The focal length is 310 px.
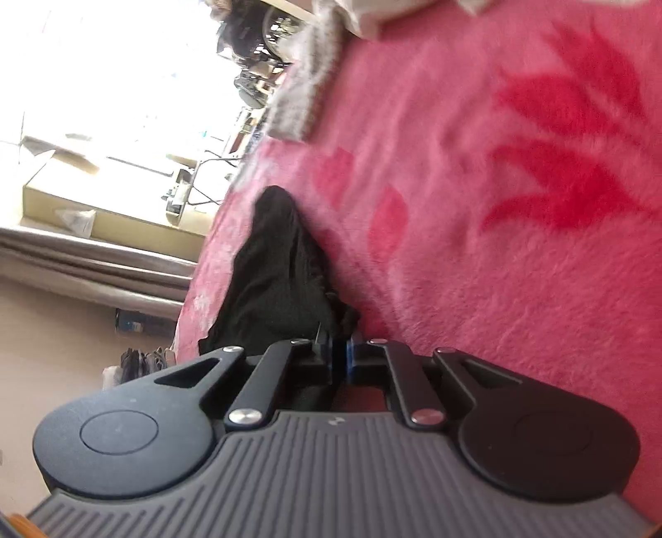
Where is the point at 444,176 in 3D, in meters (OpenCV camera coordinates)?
(0.065, -0.051, 0.176)

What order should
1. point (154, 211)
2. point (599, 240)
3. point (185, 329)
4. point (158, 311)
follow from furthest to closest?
point (154, 211), point (158, 311), point (185, 329), point (599, 240)

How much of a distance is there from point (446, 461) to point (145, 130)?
354.2cm

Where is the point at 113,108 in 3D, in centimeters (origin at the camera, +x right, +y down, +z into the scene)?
(-233.0, -158.2, 232.6)

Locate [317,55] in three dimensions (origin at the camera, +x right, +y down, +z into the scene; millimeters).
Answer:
(-24, -255, 326)

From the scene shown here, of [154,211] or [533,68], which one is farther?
[154,211]

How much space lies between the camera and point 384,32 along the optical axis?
254 millimetres

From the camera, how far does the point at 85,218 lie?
1581mm

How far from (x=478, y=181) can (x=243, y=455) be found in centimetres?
16.4

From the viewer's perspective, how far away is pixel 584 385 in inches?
3.34

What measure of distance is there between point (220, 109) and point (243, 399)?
131.04 inches

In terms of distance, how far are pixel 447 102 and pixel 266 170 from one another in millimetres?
309

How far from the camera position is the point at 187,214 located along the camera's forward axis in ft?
6.989

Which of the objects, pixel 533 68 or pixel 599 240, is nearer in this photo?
pixel 599 240

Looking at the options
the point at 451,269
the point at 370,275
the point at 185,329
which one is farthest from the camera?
the point at 185,329

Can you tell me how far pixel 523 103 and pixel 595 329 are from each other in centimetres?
12.3

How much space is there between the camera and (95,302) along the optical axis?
1385 mm

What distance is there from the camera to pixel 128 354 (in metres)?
0.669

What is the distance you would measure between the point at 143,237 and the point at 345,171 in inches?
81.40

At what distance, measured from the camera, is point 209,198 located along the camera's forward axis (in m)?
2.298

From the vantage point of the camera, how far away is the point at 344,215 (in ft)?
0.841

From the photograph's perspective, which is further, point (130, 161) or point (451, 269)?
point (130, 161)

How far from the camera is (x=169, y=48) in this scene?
215.1cm
